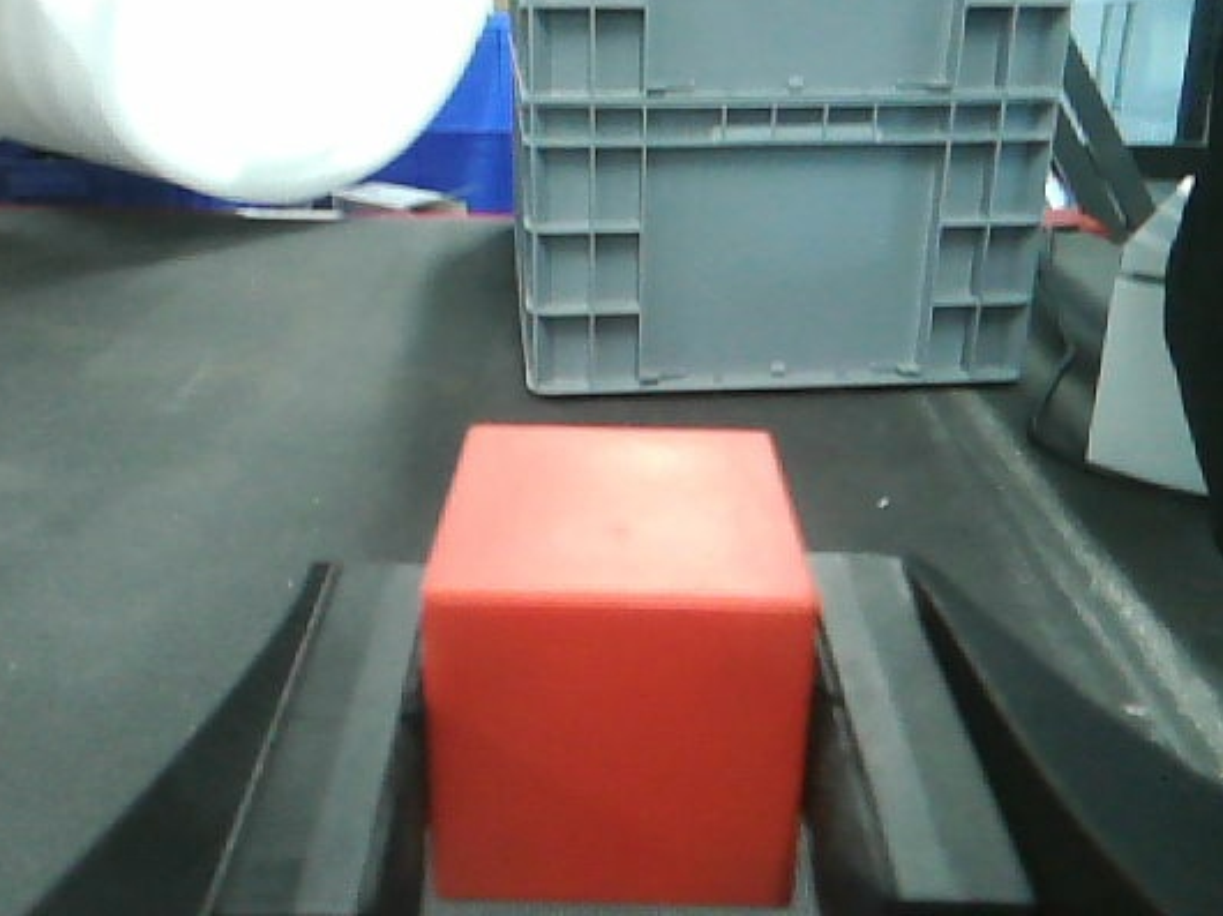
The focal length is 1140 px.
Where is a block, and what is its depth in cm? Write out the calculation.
Position in the image: (619, 598)
Opposite edges: (426, 661), (813, 670)
Apparent size = √((813 − 426)² + (670 − 661)²) = 387 px
Real size ≈ 3.2 cm
Distance = focal length × real size / apparent size = 1140 × 3.2 / 387 = 9.4 cm
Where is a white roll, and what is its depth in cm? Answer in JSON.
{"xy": [178, 17], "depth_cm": 115.4}
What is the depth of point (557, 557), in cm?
9.6
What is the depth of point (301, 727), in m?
0.085
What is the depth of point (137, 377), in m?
0.919
